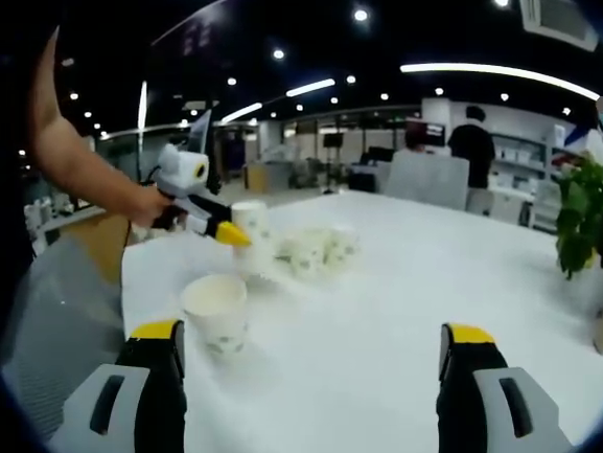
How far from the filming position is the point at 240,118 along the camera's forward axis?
495.3 cm

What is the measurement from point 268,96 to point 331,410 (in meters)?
5.92

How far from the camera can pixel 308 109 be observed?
4.93 meters

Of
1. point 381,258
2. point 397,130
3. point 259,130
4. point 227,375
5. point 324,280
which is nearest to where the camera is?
point 227,375

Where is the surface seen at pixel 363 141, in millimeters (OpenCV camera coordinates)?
(1490, -2067, 4981)

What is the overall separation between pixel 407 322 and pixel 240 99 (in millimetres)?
5835

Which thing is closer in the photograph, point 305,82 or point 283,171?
point 305,82

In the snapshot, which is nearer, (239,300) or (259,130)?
(239,300)

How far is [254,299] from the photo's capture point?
343 mm

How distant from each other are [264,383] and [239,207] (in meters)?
0.24

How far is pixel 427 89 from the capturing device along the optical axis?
12.196 feet

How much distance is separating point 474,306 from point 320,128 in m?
5.41

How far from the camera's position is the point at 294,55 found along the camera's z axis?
118.39 inches

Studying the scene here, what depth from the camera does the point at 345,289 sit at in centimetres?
36.6

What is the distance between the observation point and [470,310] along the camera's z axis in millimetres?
266

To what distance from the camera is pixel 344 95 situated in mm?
4755

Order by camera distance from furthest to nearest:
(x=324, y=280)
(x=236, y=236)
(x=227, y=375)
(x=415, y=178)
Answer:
1. (x=415, y=178)
2. (x=324, y=280)
3. (x=236, y=236)
4. (x=227, y=375)

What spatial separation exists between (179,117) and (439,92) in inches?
253.38

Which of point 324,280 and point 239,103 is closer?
point 324,280

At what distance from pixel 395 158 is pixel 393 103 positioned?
4.54 meters

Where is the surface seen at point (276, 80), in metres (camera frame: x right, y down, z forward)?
(-0.563, -3.140, 3.995)

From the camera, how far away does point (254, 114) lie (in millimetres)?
4949

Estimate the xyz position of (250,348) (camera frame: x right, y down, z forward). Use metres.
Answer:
(-0.065, 0.153, 0.243)
